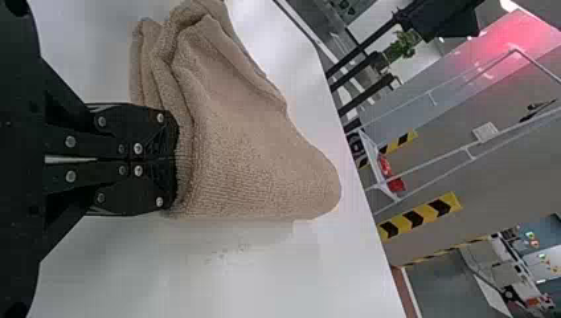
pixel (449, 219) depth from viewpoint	2.00 metres
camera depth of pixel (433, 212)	1.94 metres
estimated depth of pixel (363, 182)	2.41 metres
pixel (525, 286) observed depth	6.75 metres
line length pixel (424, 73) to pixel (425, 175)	0.99 metres
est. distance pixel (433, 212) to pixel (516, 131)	0.71 metres
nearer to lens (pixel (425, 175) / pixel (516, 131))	pixel (516, 131)
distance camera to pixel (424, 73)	2.50 metres
